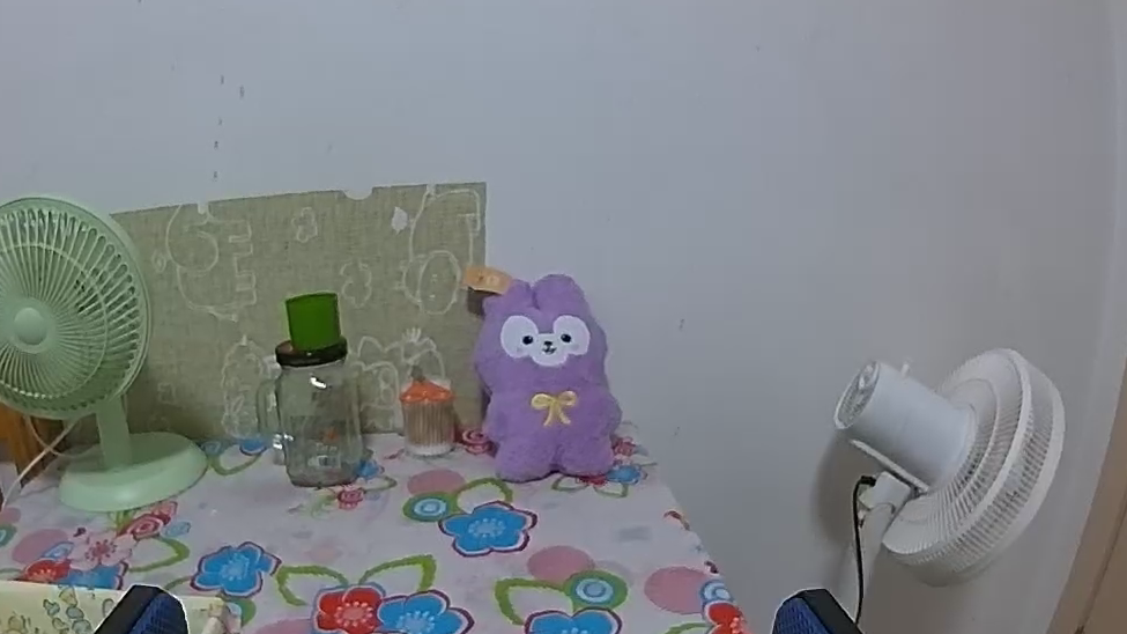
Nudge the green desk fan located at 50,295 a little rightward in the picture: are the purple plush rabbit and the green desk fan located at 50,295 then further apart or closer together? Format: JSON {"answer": "closer together"}
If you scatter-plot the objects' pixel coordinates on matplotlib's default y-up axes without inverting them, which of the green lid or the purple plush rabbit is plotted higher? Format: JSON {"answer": "the purple plush rabbit"}
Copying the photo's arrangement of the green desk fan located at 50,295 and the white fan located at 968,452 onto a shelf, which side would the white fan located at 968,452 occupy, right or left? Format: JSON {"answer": "right"}
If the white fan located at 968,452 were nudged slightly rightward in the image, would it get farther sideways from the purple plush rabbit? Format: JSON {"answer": "yes"}
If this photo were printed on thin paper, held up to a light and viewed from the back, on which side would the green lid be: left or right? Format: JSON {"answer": "right"}
